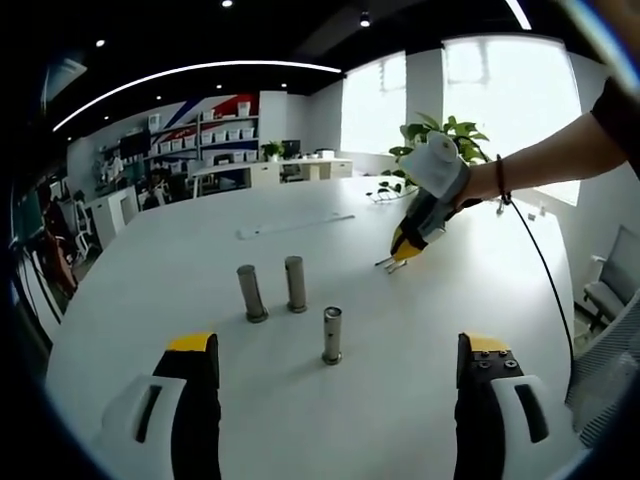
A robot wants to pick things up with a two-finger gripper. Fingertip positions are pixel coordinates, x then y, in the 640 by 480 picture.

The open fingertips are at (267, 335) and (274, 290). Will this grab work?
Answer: No

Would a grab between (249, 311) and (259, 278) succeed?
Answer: Yes

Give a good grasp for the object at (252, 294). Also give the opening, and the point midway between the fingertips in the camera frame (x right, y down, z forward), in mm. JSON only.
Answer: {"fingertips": [[240, 306], [261, 282]], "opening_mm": 44, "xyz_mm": [-86, 53, 208]}

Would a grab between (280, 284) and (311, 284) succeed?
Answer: Yes

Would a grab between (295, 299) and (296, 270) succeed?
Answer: Yes

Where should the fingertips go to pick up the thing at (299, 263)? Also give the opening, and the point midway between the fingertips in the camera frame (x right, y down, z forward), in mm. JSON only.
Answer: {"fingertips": [[283, 272], [309, 296]], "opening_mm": 55, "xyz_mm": [-42, 44, 227]}

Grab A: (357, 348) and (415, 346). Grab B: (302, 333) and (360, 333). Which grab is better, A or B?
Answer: B

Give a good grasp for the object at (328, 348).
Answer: [[302, 334], [361, 338]]

